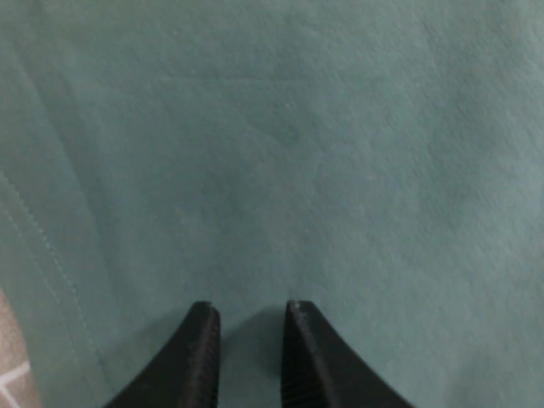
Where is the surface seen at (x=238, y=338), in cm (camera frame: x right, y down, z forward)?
(-1.0, 3.9, 14.8)

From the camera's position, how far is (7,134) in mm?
139

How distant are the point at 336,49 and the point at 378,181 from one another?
1.37 inches

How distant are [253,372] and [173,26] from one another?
0.322ft

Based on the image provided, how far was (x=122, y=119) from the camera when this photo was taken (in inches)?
5.32

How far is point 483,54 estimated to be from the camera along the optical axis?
12.4 centimetres

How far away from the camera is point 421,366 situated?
145mm

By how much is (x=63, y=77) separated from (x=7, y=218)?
0.045 m

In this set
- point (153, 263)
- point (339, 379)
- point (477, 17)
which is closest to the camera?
point (339, 379)

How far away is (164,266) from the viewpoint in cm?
14.4

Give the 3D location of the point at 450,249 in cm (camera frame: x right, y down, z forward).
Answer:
(4.6, 1.2, 13.6)

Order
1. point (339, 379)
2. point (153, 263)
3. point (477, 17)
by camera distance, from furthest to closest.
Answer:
point (153, 263) → point (477, 17) → point (339, 379)

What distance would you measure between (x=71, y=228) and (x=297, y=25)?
0.083 metres

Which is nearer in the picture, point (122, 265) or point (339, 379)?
point (339, 379)

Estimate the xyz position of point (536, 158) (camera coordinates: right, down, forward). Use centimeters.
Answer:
(6.4, -1.1, 12.9)

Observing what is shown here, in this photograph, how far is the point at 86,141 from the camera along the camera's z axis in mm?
138

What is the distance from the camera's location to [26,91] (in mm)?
136

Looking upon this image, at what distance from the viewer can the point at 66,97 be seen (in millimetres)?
135

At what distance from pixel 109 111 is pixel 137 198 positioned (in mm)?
24

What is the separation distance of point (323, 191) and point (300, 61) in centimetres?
3.3

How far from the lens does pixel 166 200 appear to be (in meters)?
0.139

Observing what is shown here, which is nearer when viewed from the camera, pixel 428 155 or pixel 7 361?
pixel 428 155

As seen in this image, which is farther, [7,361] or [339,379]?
[7,361]
